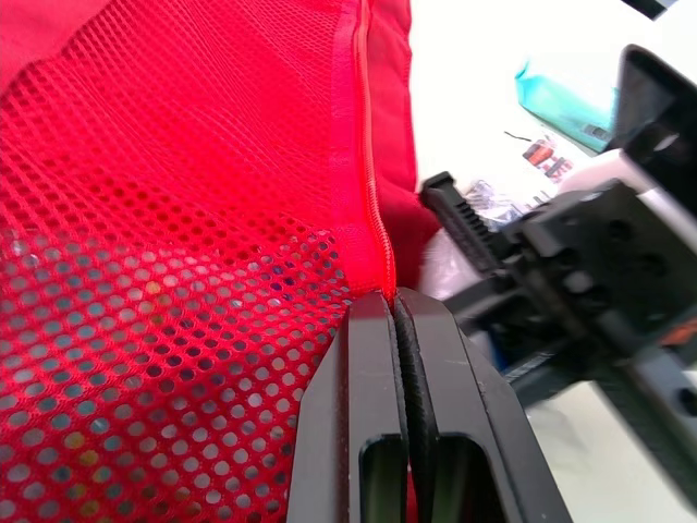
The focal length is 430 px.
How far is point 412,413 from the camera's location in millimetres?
65

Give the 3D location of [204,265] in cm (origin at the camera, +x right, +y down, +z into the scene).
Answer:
(-3.5, 0.1, 10.3)

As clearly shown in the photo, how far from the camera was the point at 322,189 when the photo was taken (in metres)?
0.127

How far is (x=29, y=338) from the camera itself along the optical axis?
0.262ft

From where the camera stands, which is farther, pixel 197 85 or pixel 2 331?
pixel 197 85

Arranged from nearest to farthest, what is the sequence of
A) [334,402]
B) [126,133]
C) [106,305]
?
1. [334,402]
2. [106,305]
3. [126,133]

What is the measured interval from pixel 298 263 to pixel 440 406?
0.196 ft

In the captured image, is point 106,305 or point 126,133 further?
point 126,133

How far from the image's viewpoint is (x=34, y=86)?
0.112 meters

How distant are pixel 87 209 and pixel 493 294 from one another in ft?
0.357

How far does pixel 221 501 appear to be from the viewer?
0.077 meters

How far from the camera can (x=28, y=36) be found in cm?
12.3

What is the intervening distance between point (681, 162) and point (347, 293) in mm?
90

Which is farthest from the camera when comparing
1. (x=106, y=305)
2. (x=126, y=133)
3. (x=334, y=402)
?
(x=126, y=133)

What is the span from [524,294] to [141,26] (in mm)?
153

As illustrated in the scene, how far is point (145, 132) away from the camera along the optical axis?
0.401ft

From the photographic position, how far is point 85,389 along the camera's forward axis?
77 millimetres

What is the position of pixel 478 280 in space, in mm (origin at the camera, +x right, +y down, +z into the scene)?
(41, 6, 136)

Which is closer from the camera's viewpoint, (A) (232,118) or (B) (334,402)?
(B) (334,402)

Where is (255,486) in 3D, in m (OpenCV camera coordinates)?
(-0.018, 0.042, 0.079)

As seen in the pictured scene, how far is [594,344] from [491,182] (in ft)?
0.447

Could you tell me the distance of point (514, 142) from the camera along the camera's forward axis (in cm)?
26.3

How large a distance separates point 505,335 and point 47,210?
121mm
